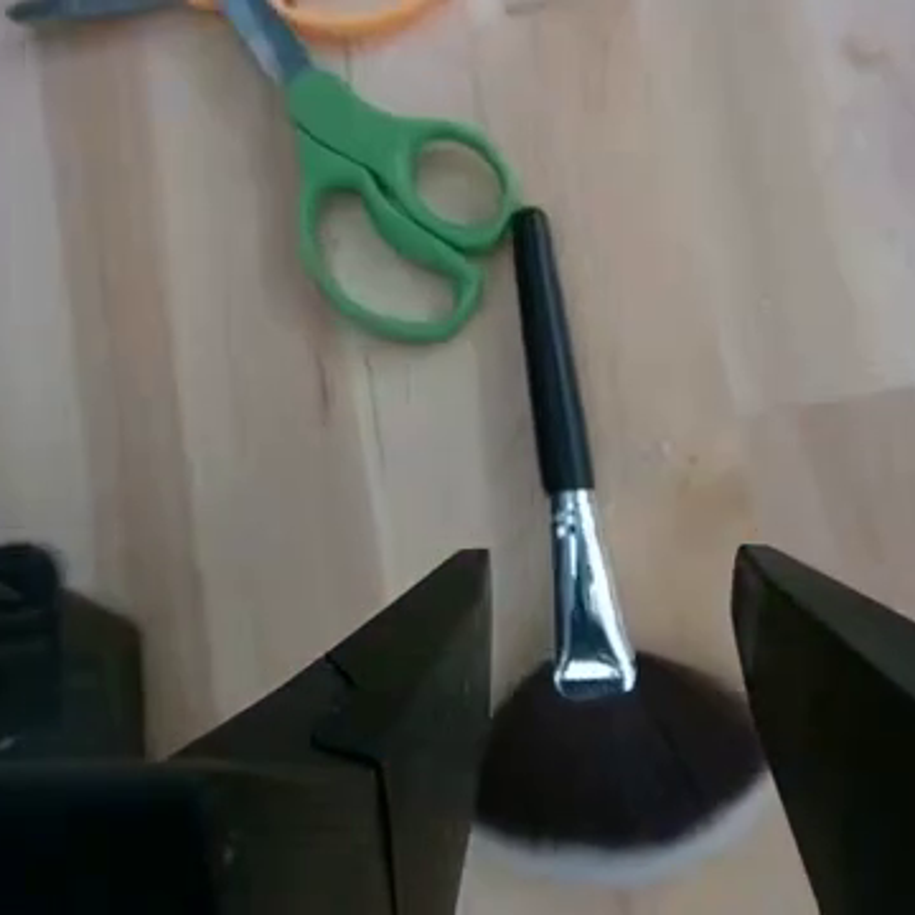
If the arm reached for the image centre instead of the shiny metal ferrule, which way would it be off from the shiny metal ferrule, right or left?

left

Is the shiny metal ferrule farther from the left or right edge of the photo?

left

